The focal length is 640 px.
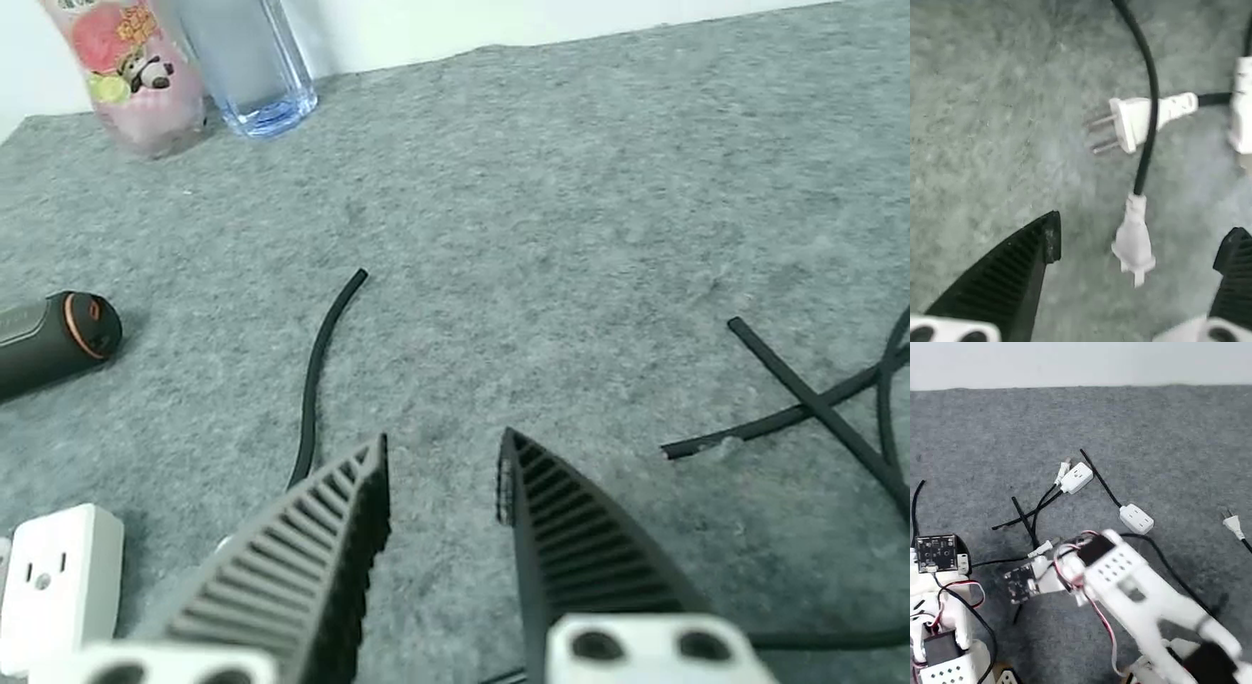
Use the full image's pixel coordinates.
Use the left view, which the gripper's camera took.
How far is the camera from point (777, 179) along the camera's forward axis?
0.926 feet

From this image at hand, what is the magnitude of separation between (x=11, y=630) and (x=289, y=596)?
0.173m

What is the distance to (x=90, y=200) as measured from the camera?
0.407 m

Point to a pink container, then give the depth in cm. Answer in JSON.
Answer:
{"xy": [135, 64], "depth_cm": 37.7}

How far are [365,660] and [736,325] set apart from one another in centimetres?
16.9

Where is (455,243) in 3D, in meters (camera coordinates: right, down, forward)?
(0.001, -0.047, 0.302)

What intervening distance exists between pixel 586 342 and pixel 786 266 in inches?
3.30

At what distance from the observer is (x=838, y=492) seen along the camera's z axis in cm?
19.0

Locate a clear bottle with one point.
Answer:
(247,64)

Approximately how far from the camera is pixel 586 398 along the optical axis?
0.755ft

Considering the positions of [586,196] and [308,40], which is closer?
[586,196]

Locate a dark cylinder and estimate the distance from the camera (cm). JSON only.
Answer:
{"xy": [50, 343], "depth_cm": 28.0}

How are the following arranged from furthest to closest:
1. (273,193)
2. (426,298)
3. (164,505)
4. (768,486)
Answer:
(273,193), (426,298), (164,505), (768,486)

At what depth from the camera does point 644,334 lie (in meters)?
0.243

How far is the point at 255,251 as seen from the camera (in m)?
0.333

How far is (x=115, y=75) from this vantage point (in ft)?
1.232

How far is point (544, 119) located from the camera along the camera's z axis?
1.163 feet

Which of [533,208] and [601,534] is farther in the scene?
[533,208]

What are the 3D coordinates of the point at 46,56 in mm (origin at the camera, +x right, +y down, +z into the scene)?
(-293, -206, 461)

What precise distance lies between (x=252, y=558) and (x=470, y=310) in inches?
7.38

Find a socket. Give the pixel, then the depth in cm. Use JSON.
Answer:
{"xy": [58, 584], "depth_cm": 20.5}
